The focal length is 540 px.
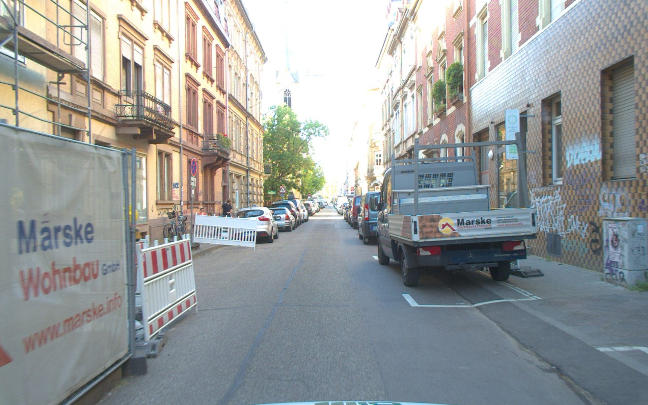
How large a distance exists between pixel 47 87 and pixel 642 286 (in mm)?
13093

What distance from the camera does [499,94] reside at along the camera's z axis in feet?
54.7

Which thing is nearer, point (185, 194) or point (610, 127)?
point (610, 127)

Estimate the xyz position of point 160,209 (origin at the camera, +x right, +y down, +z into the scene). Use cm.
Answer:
(-670, 38, 2160)

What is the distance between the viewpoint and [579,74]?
1133 cm

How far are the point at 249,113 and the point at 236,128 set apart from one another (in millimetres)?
4222

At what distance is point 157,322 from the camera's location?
6.04 m

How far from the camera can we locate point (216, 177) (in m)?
32.4

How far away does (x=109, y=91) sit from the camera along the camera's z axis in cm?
1674

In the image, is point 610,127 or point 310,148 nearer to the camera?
point 610,127

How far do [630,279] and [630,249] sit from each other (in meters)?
0.46

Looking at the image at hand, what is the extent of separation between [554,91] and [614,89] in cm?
231

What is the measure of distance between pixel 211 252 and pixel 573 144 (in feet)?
38.6

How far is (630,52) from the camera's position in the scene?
9.33 meters

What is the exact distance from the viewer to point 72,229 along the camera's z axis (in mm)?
3917

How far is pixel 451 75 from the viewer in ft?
71.1

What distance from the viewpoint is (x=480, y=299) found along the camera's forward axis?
851cm

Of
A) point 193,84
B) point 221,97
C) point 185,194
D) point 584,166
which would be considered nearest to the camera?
point 584,166

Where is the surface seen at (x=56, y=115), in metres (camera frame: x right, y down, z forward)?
(-6.73, -1.97, 13.46)

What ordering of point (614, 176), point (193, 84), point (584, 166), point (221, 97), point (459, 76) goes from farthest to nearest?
point (221, 97) → point (193, 84) → point (459, 76) → point (584, 166) → point (614, 176)

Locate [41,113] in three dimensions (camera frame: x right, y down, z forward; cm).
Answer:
(-677, -191, 1283)

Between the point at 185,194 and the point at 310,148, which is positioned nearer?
the point at 185,194

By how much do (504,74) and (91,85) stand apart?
39.2 feet
